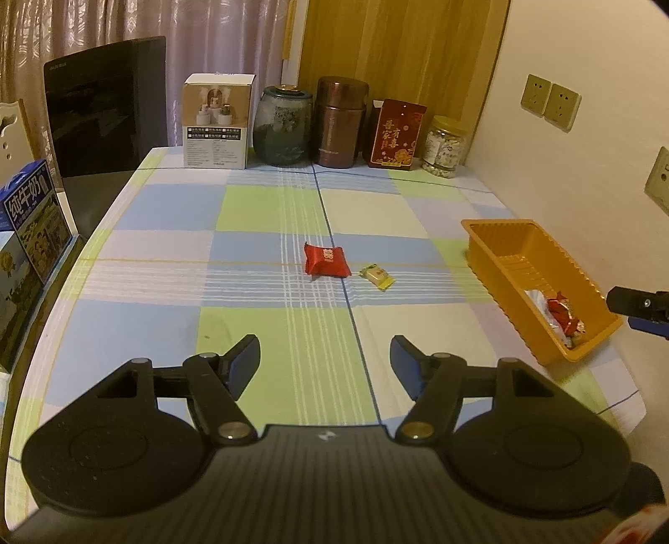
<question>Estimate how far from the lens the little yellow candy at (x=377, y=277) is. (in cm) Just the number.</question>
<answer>41.1</answer>
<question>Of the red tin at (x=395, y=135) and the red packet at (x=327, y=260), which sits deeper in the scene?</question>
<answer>red tin</answer>
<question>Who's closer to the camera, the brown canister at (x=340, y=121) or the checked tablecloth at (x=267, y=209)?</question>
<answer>checked tablecloth</answer>
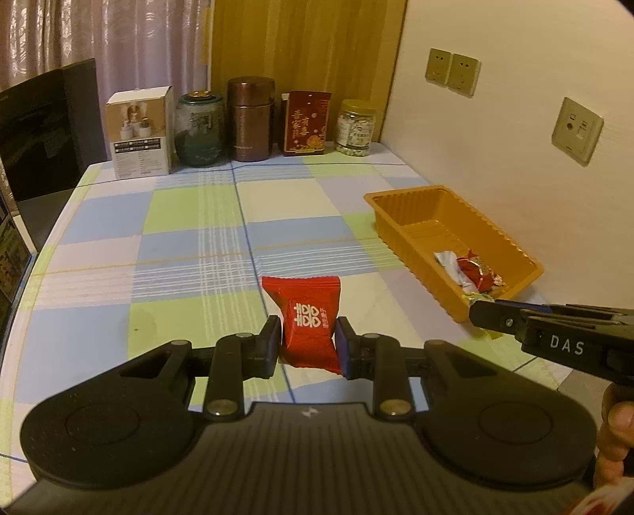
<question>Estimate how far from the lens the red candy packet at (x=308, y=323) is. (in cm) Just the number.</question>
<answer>14.1</answer>
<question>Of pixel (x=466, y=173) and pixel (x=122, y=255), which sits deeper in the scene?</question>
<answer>pixel (x=466, y=173)</answer>
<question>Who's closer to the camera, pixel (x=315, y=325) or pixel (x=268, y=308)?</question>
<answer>pixel (x=315, y=325)</answer>
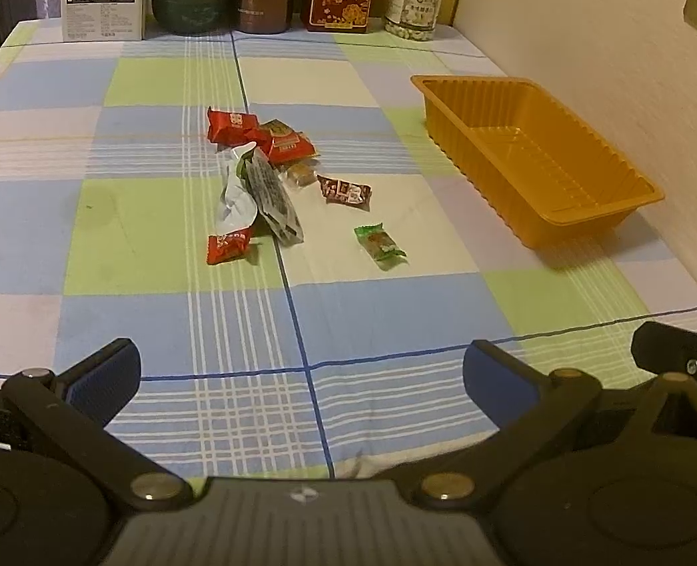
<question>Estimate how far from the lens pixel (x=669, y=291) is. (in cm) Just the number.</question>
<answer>47.1</answer>
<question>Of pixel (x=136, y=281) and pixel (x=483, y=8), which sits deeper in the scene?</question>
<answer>pixel (x=483, y=8)</answer>
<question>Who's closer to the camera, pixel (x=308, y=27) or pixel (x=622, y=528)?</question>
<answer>pixel (x=622, y=528)</answer>
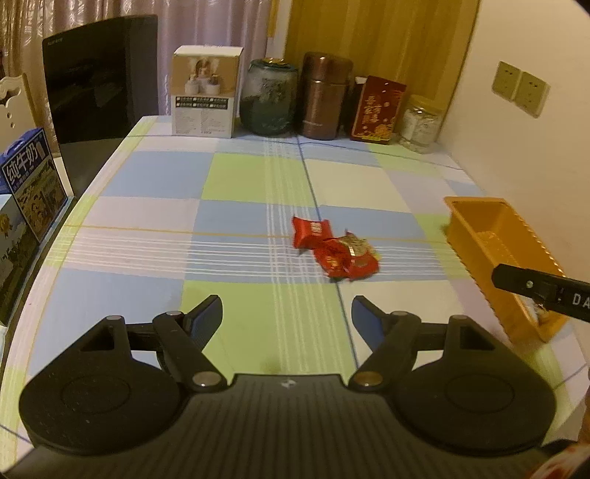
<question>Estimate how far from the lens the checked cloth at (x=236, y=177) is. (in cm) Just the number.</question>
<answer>45.0</answer>
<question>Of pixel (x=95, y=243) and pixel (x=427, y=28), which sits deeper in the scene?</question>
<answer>pixel (x=427, y=28)</answer>
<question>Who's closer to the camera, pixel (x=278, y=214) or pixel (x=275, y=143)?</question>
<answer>pixel (x=278, y=214)</answer>
